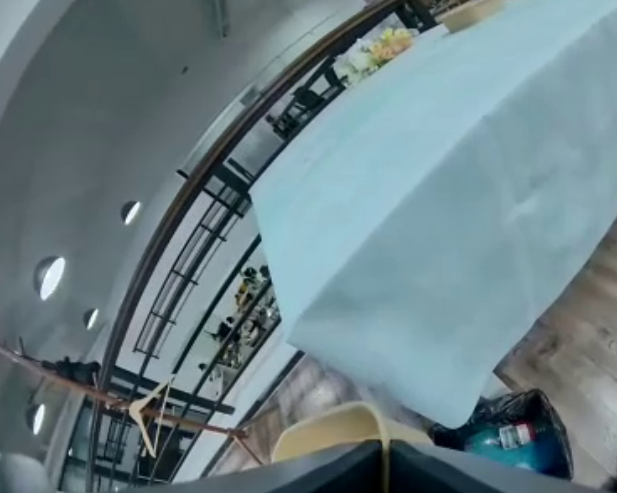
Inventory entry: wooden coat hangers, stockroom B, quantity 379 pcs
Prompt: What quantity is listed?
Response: 379 pcs

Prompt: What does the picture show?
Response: A tilted wide-angle view of a cloth-covered table with flowers on it, beside a railing overlooking a lower level, with a wooden hanger and a black-lined bin nearby.

Prompt: What's the depth to the table at column 483, row 170?
Response: Approximately 0.158 meters.

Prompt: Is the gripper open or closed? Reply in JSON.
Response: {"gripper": "closed"}

Prompt: What distance is the bin at column 525, row 431 from the camera at?
Response: Approximately 0.323 meters.

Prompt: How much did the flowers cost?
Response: Can't tell from the photo.

